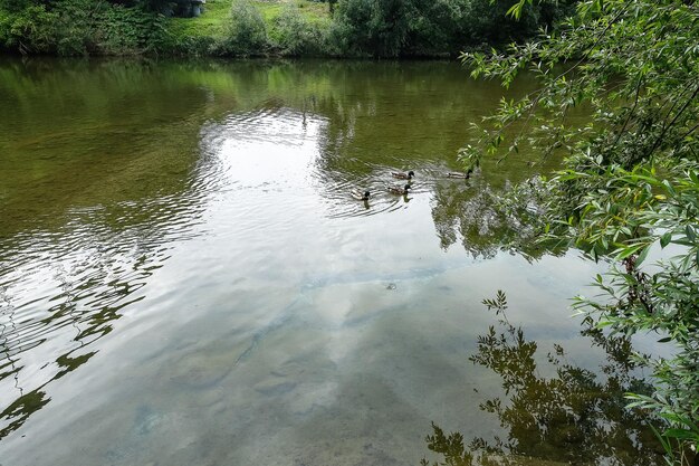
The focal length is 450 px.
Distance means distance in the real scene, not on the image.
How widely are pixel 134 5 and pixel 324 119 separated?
141 ft

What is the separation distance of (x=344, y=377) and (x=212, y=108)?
2154 cm

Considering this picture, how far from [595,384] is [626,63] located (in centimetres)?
411

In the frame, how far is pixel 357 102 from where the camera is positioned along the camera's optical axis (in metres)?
26.6

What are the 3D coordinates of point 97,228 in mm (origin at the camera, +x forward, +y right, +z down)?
(10797, -6022, -107)

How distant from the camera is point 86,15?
47.1m

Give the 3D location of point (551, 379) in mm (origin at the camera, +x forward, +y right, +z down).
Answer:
(6270, 2799, 2031)

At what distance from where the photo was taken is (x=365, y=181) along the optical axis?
47.0ft

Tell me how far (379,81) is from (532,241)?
89.7ft

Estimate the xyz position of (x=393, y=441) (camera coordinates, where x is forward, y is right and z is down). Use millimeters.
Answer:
(5422, 530, 2508)

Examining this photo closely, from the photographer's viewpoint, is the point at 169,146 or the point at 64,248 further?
the point at 169,146

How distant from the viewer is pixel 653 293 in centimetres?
340

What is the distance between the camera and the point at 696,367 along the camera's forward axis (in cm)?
336

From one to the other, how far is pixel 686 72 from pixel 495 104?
70.5 feet

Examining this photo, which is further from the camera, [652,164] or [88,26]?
[88,26]

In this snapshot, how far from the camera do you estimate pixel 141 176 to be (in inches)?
570

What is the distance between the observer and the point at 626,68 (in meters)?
5.27

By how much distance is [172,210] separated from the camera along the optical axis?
12.0 m

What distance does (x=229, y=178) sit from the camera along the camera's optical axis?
14.5m

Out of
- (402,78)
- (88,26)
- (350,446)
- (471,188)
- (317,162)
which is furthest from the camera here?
(88,26)

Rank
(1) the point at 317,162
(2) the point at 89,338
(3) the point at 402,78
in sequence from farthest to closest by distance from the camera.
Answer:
1. (3) the point at 402,78
2. (1) the point at 317,162
3. (2) the point at 89,338

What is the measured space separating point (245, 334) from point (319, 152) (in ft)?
36.3

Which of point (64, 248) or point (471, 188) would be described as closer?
point (64, 248)
